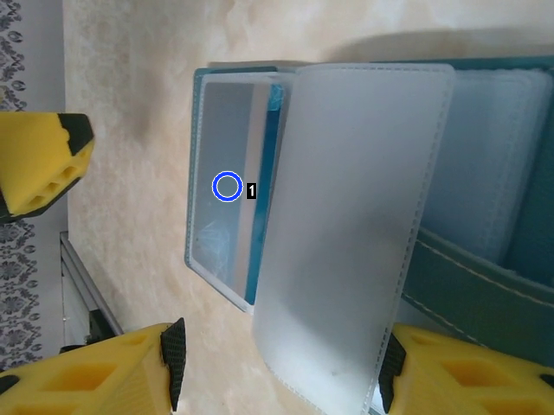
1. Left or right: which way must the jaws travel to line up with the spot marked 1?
Left.
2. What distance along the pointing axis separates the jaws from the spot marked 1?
~6.7 centimeters.
